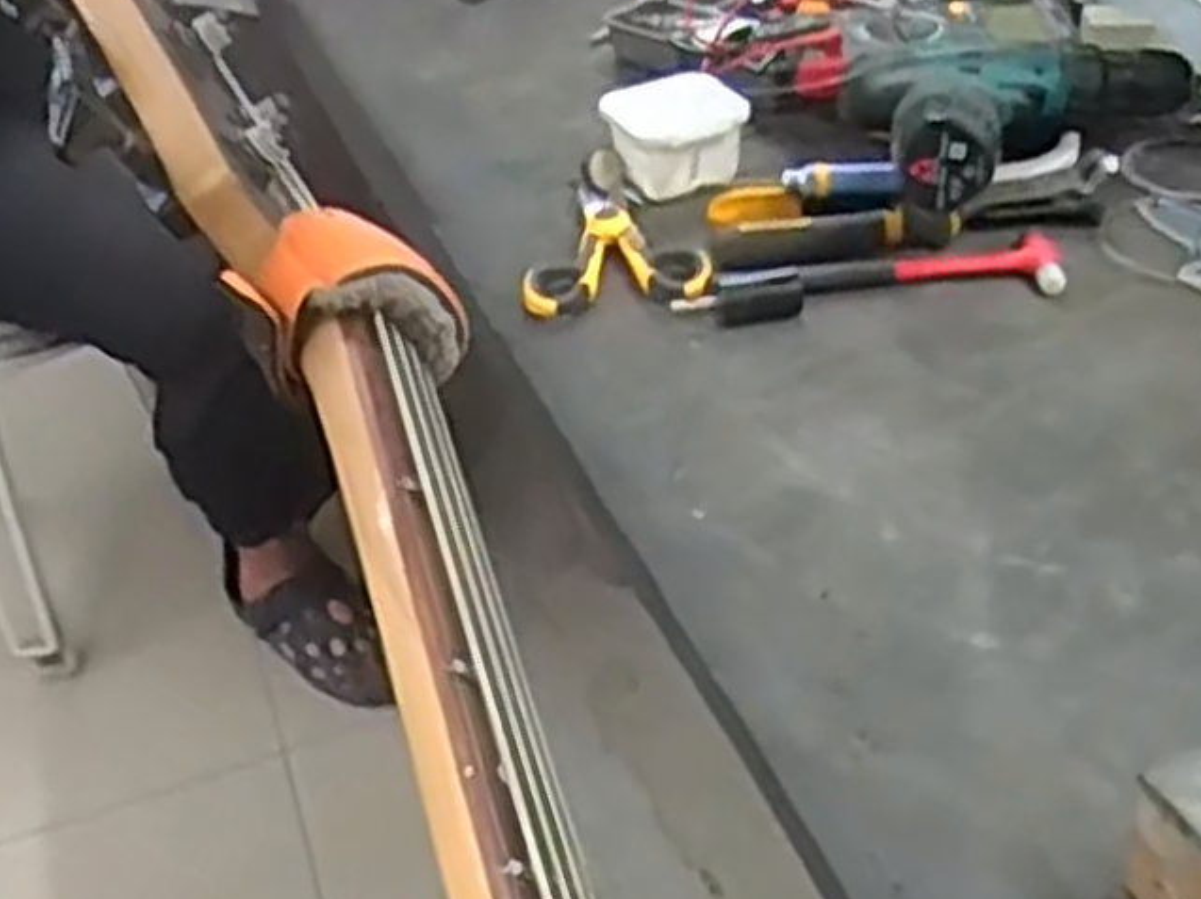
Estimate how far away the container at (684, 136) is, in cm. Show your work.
Opposite edges: (598, 115), (751, 115)
True size ≈ 8.8 cm
Apparent size = 751 − 598 = 153 px
Focal length ≈ 1490 px
Distance from the camera = focal length × true size ÷ apparent size = 1490 × 8.8 ÷ 153 = 85.7 cm
